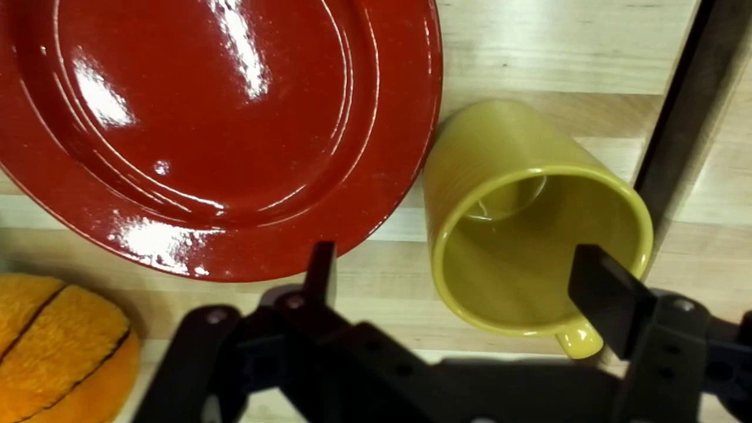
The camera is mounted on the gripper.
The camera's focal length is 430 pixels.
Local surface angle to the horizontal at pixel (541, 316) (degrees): 85
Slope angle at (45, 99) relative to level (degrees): 33
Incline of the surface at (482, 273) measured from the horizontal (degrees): 89
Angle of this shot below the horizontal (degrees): 59
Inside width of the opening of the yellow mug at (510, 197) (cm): 7.9
